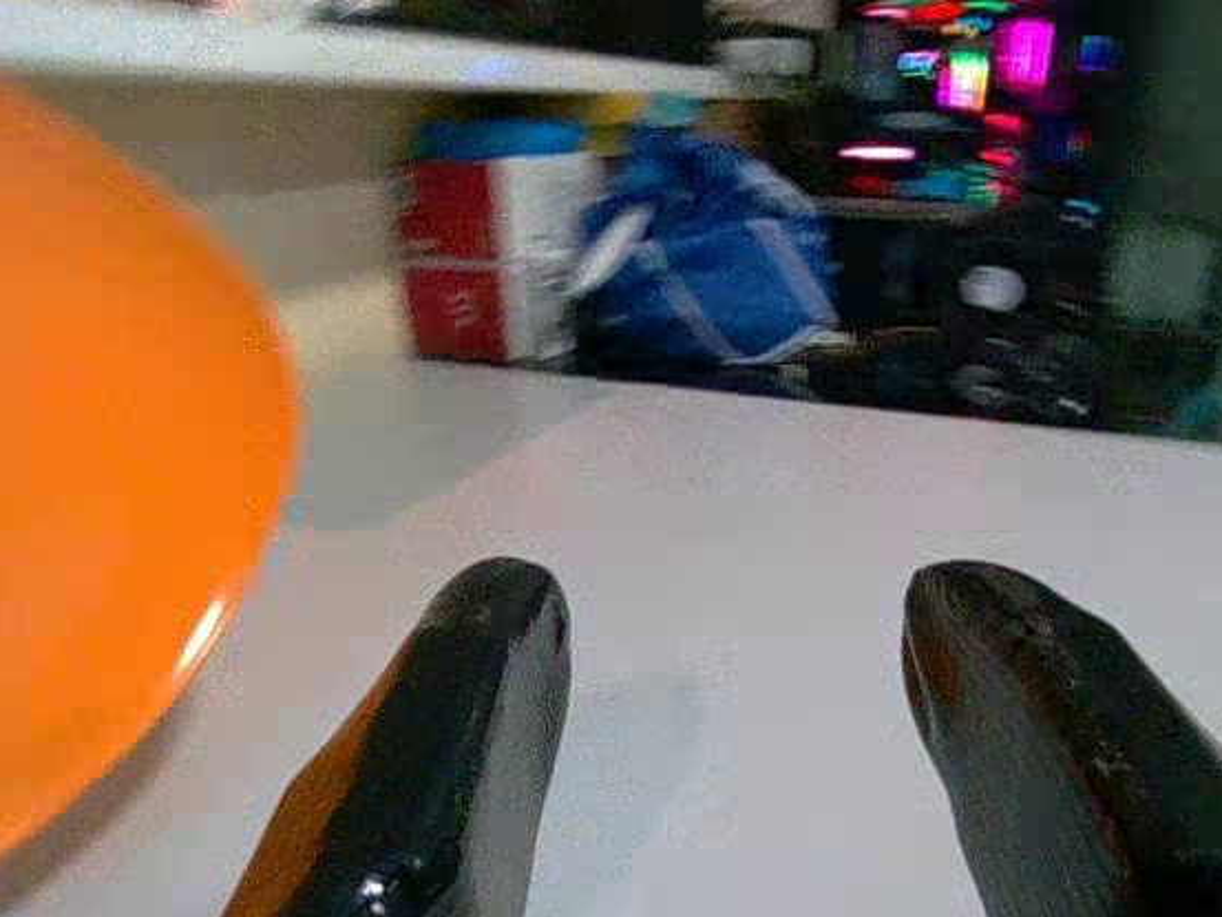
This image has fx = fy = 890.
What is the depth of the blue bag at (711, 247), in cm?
96.8
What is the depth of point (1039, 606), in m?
0.081
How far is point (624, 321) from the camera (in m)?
0.954
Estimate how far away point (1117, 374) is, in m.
0.909
